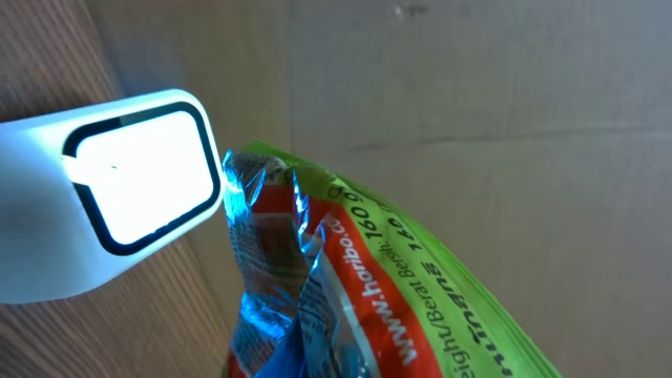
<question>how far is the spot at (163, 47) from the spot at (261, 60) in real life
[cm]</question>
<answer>About 7.8 cm.</answer>
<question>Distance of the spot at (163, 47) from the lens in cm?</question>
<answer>About 26.1 cm.</answer>
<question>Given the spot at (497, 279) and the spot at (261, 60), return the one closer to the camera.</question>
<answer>The spot at (261, 60).</answer>
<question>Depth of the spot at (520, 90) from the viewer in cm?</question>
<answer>About 24.5 cm.</answer>
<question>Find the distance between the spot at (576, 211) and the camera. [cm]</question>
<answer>About 28.3 cm.</answer>
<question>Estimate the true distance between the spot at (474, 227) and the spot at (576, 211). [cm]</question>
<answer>About 8.3 cm.</answer>
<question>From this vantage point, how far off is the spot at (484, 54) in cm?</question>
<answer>About 23.7 cm.</answer>
